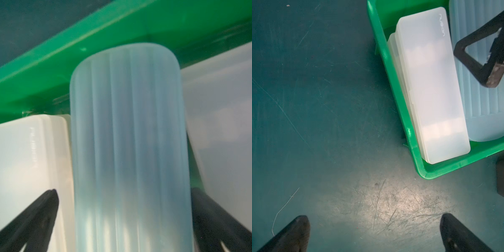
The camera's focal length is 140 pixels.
Question: Is the white case at [22, 156] left or right of the gripper, and by how much? Measure in centimeters. Reply in plain English.
Answer: The lateral shift required before the jaws line up with the white case at [22, 156] is 7.5 cm left.

Question: How much does the wrist need to advance for the fingertips to be even with the white case at [22, 156]? Measure in centimeters. Reply in plain English.
Answer: Moving straight along its axis, the tool tip reaches the level of the white case at [22, 156] after 2.2 cm.

